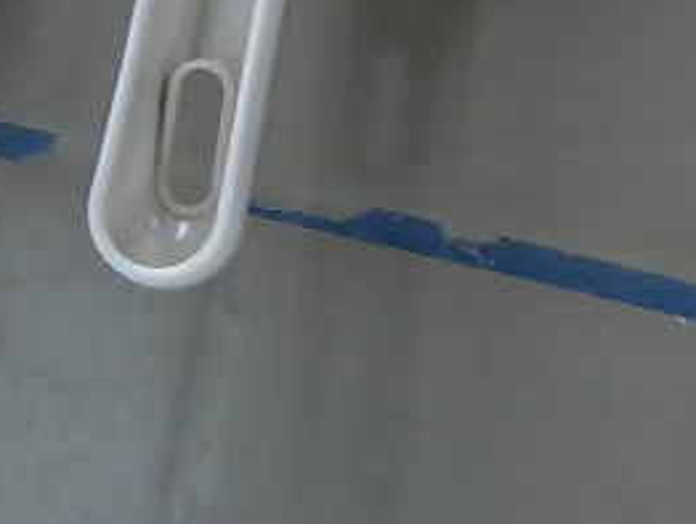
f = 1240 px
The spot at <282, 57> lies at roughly 0.344 m from the camera.
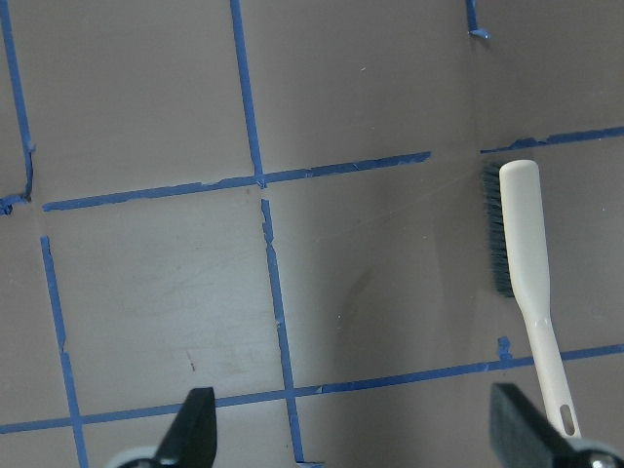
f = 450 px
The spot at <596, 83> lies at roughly 0.479 m from the camera.
